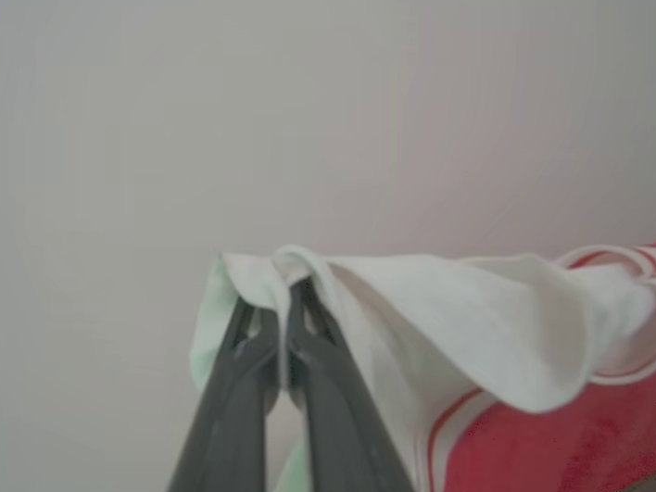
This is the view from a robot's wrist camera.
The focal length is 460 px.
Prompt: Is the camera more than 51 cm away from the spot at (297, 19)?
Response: no

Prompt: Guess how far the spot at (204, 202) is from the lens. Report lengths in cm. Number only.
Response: 32.0

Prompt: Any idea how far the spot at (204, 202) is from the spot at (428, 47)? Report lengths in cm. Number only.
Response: 20.0

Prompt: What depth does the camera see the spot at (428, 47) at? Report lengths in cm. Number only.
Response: 33.3

